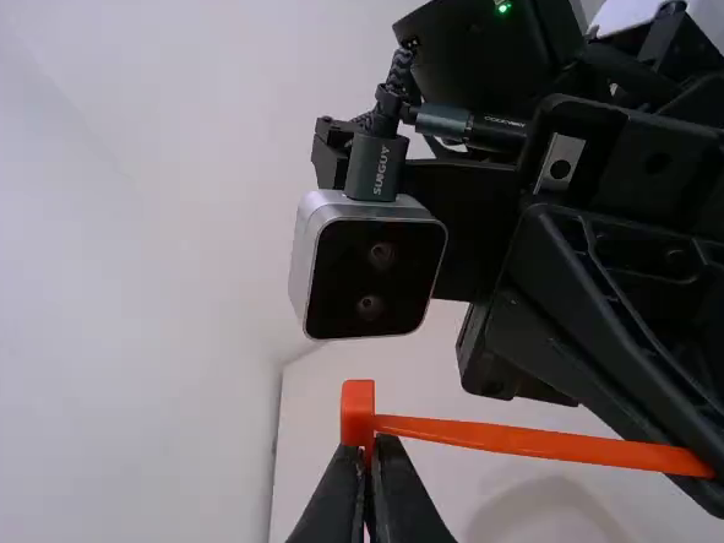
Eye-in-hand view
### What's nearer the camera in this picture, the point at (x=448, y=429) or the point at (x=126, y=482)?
The point at (x=448, y=429)

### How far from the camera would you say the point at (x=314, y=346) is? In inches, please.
40.1 inches

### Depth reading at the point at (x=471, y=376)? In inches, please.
6.4 inches

